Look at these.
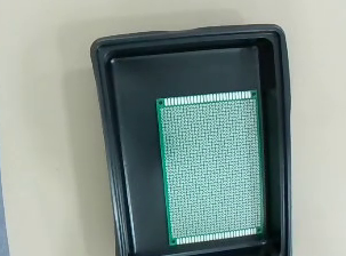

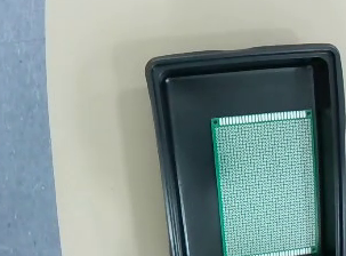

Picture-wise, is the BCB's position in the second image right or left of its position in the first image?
right
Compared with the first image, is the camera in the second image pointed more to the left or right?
left
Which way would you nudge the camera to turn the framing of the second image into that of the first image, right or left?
right
